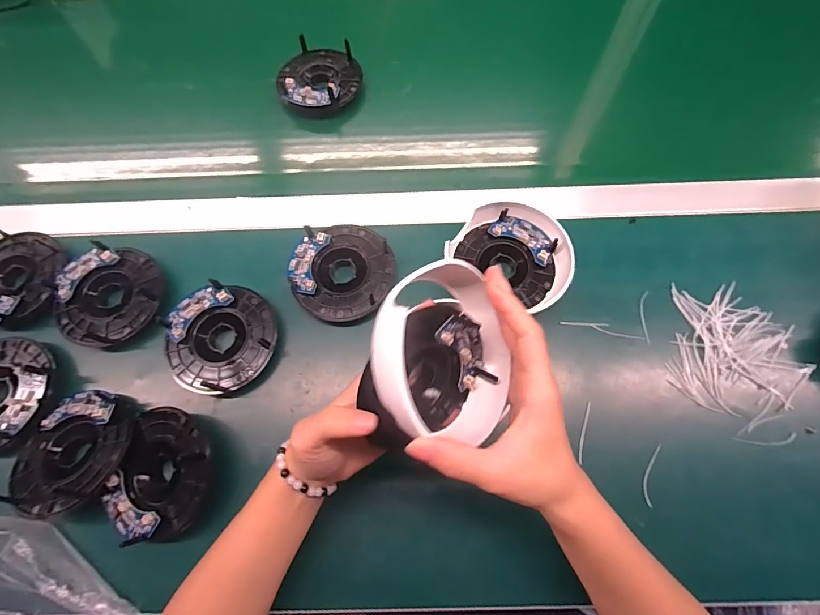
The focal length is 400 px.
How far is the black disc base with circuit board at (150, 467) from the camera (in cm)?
33.3
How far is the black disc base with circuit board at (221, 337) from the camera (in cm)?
37.0
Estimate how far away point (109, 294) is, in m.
0.379
